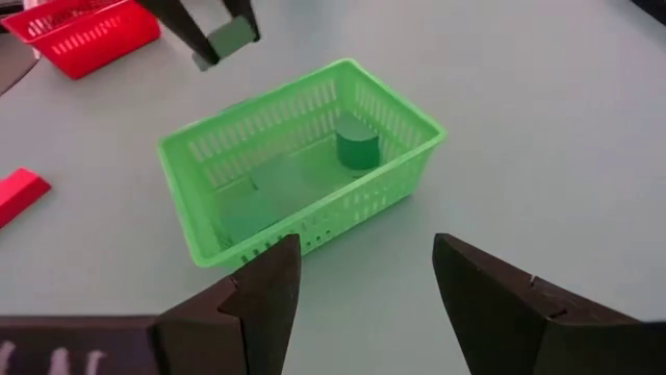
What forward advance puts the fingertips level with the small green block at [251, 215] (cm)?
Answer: 8.6 centimeters
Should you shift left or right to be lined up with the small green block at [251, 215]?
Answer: Left
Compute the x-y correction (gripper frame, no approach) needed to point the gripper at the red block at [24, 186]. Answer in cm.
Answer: 26.2 centimeters left, 3.7 centimeters down
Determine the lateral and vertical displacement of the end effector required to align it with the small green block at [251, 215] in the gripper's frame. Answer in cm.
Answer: 6.0 centimeters left, 2.9 centimeters down
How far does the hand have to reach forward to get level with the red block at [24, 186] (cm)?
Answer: 15.6 centimeters
